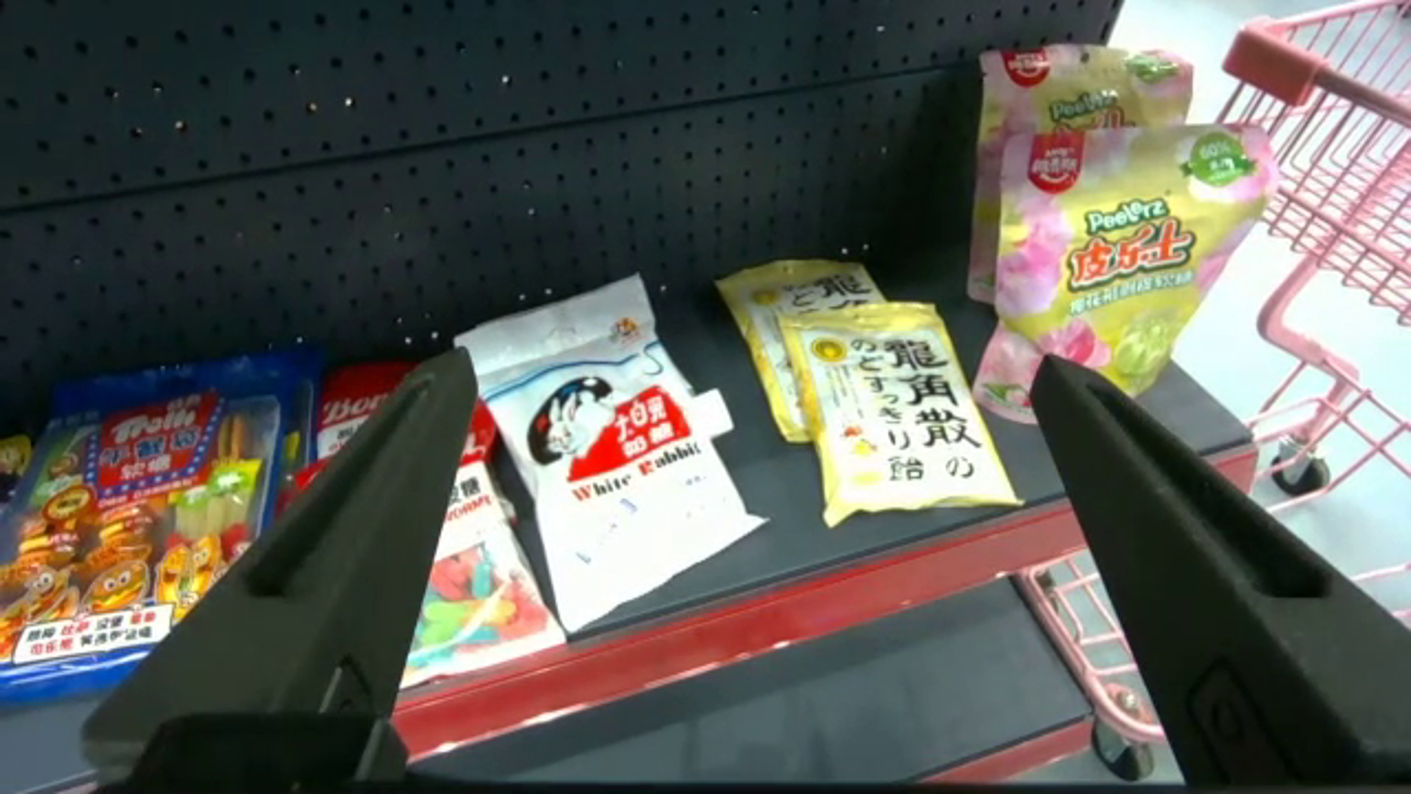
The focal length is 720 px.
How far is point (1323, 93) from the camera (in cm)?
46.0
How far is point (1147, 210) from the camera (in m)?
0.441
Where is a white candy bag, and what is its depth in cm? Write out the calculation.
Location: (585, 389)
Endpoints: (522, 480), (692, 395)
Size in pixels = sqrt((692 - 522)**2 + (480 - 395)**2) = 190 px
Real size ~ 12.4 cm
Depth = focal length * real size / size in pixels = 720 * 12.4 / 190 = 47.0 cm
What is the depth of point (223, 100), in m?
0.425
